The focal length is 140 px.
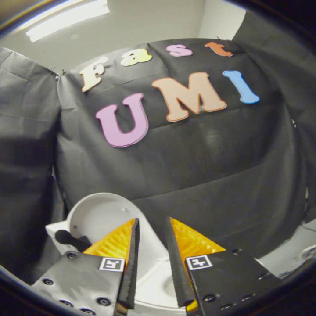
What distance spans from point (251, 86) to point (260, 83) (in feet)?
0.370

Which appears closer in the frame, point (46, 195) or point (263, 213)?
point (263, 213)

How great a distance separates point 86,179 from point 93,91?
25.56 inches

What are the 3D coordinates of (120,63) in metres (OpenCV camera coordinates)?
(-0.248, -0.753, 0.754)

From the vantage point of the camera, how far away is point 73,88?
0.819 meters

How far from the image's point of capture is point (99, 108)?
76.9 centimetres

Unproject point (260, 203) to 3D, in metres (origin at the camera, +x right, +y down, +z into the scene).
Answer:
(0.511, 0.248, 0.541)

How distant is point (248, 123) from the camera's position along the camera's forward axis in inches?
23.79

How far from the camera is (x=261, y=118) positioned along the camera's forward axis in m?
0.592

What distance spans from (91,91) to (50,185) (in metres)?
0.734

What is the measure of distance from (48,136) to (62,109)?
26.5cm

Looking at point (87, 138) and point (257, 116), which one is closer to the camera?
point (257, 116)

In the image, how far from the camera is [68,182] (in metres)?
0.736

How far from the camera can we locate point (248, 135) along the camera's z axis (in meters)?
0.601

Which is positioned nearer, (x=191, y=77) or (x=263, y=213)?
(x=263, y=213)

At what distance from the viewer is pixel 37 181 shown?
0.552m

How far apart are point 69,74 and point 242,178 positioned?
4.896ft

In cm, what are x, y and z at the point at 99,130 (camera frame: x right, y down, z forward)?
(-33.1, -18.6, 76.3)

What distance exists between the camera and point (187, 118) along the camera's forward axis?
0.659 meters

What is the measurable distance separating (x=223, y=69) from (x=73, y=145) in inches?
42.00

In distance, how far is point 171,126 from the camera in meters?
0.673
